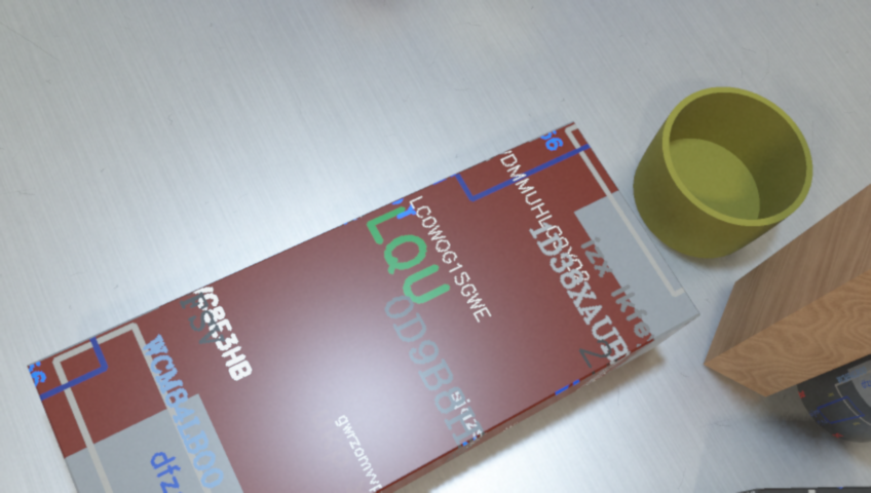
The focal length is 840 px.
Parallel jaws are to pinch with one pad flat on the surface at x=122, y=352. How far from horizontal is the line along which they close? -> 90°
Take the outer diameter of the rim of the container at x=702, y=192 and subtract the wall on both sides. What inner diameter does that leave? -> 52 mm
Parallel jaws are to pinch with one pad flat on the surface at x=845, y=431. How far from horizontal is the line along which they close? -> 2°
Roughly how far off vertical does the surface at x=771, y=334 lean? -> 0°
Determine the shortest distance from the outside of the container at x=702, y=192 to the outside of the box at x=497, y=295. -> 23 mm
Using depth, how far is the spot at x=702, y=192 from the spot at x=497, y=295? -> 117 mm
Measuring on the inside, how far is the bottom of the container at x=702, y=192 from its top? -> 33 mm
